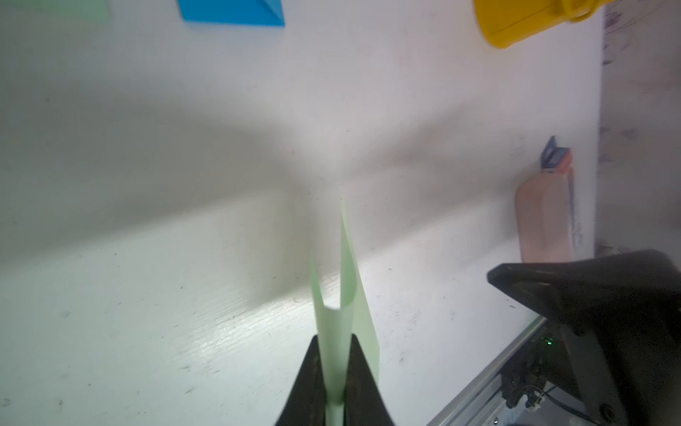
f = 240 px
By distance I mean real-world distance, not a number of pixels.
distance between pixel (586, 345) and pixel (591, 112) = 43.3 centimetres
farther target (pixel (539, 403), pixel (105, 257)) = Pixel (539, 403)
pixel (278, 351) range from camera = 18.7 centimetres
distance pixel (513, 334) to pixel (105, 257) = 48.8 centimetres
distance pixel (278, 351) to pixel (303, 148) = 14.9 centimetres
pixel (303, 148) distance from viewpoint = 17.6 centimetres
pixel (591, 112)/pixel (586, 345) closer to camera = Pixel (586, 345)
